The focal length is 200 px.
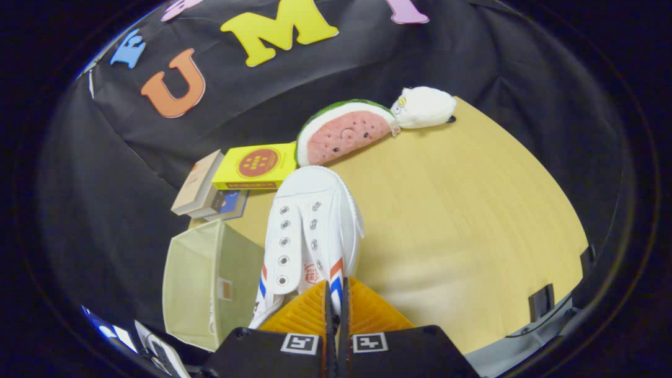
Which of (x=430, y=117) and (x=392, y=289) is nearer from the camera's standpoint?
(x=392, y=289)

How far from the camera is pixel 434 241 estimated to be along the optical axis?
32.0cm

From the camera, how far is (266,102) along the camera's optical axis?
0.66m

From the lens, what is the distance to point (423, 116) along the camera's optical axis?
46.9cm

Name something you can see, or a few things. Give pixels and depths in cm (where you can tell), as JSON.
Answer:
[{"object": "white canvas shoe", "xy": [307, 232], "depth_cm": 15.5}, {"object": "watermelon plush", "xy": [344, 131], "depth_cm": 49.5}, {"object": "wooden table", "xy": [468, 219], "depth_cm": 31.5}, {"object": "white plush", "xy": [424, 107], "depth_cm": 45.8}, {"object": "yellow book", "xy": [255, 165], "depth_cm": 55.4}, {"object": "pale green fabric storage box", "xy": [208, 280]}]

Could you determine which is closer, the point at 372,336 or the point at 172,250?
the point at 372,336

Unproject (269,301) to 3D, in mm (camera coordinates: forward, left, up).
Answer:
(114, 48, -90)

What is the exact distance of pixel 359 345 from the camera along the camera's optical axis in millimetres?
55

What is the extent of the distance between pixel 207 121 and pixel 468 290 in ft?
3.28

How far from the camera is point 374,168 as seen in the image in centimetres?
50.7

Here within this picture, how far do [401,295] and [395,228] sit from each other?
15.2 centimetres

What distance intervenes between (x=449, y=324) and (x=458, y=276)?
97 mm

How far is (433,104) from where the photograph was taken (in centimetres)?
44.8

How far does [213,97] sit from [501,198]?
3.186ft

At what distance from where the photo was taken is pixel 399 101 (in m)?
0.52

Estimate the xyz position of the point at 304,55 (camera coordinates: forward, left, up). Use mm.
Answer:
(541, 113, 543)

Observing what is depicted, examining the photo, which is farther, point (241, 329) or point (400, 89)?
point (400, 89)

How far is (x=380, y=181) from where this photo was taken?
18.48 inches
